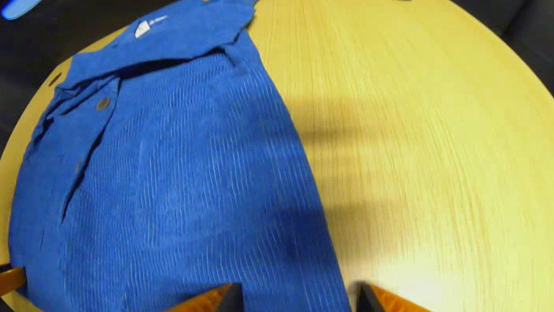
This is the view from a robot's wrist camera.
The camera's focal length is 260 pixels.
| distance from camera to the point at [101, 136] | 9.7 inches. |
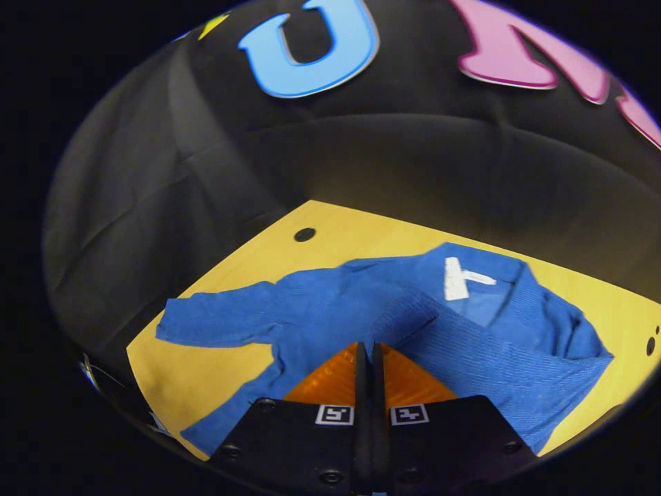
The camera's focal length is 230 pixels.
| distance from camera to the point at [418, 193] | 13.4 inches. |
